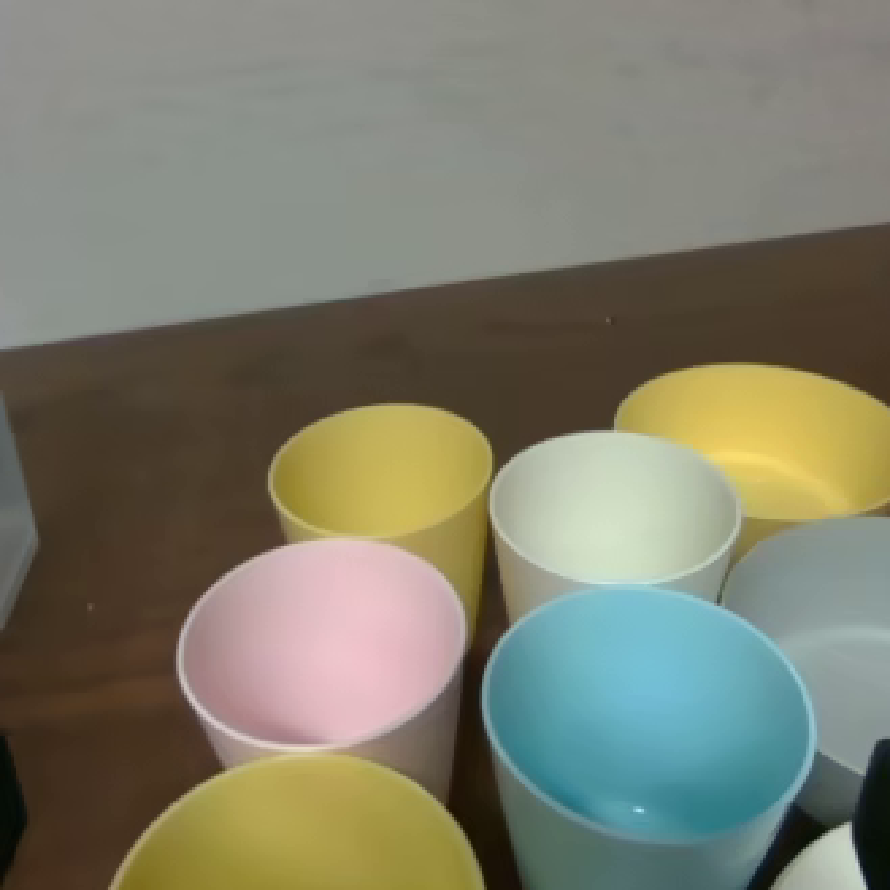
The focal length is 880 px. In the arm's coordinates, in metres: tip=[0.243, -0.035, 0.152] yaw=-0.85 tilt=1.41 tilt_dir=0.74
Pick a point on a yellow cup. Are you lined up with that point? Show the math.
Yellow cup: pixel (304, 869)
Spot straight below the gripper: below the picture
Error right in the picture ≈ -0.042 m
Error up in the picture ≈ 0.065 m
Picture right, in the arm's axes = (cos(yaw), sin(yaw)) = (cos(-0.85), sin(-0.85)) = (0.660, -0.751)
Picture up, in the arm's axes = (-sin(yaw), cos(yaw)) = (0.751, 0.660)
Move = error right * picture right + error up * picture up = -0.042 * (0.660, -0.751) + 0.065 * (0.751, 0.660) = (0.021, 0.074) m
New position = tip + move = (0.243, -0.035) + (0.021, 0.074) = (0.264, 0.039) m
Length of the move = sqrt(0.021^2 + 0.074^2) = 0.077 m
Lined up (within 0.02 m)? 0.077 >= 0.02, so no
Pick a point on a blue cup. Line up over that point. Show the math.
Blue cup: pixel (645, 704)
Spot straight below the gripper: below the picture
Error right in the picture ≈ 0.049 m
Error up in the picture ≈ 0.115 m
Picture right, in the arm's axes = (cos(yaw), sin(yaw)) = (cos(-0.85), sin(-0.85)) = (0.660, -0.751)
Picture up, in the arm's axes = (-sin(yaw), cos(yaw)) = (0.751, 0.660)
Move = error right * picture right + error up * picture up = 0.049 * (0.660, -0.751) + 0.115 * (0.751, 0.660) = (0.119, 0.039) m
New position = tip + move = (0.243, -0.035) + (0.119, 0.039) = (0.362, 0.004) m
Length of the move = sqrt(0.119^2 + 0.039^2) = 0.125 m
Lined up before the move (within 0.02 m)? 0.125 >= 0.02, so no
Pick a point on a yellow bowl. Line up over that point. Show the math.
Yellow bowl: pixel (382, 474)
Spot straight below the gripper: below the picture
Error right in the picture ≈ -0.028 m
Error up in the picture ≈ 0.219 m
Picture right, in the arm's axes = (cos(yaw), sin(yaw)) = (cos(-0.85), sin(-0.85)) = (0.660, -0.751)
Picture up, in the arm's axes = (-sin(yaw), cos(yaw)) = (0.751, 0.660)
Move = error right * picture right + error up * picture up = -0.028 * (0.660, -0.751) + 0.219 * (0.751, 0.660) = (0.146, 0.166) m
New position = tip + move = (0.243, -0.035) + (0.146, 0.166) = (0.389, 0.131) m
Length of the move = sqrt(0.146^2 + 0.166^2) = 0.221 m
Lined up before the move (within 0.02 m)? 0.221 >= 0.02, so no
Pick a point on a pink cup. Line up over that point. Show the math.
Pink cup: pixel (328, 631)
Spot straight below the gripper: below the picture
Error right in the picture ≈ -0.043 m
Error up in the picture ≈ 0.143 m
Picture right, in the arm's axes = (cos(yaw), sin(yaw)) = (cos(-0.85), sin(-0.85)) = (0.660, -0.751)
Picture up, in the arm's axes = (-sin(yaw), cos(yaw)) = (0.751, 0.660)
Move = error right * picture right + error up * picture up = -0.043 * (0.660, -0.751) + 0.143 * (0.751, 0.660) = (0.079, 0.127) m
New position = tip + move = (0.243, -0.035) + (0.079, 0.127) = (0.322, 0.092) m
Length of the move = sqrt(0.079^2 + 0.127^2) = 0.150 m
Lined up before the move (within 0.02 m)? 0.150 >= 0.02, so no
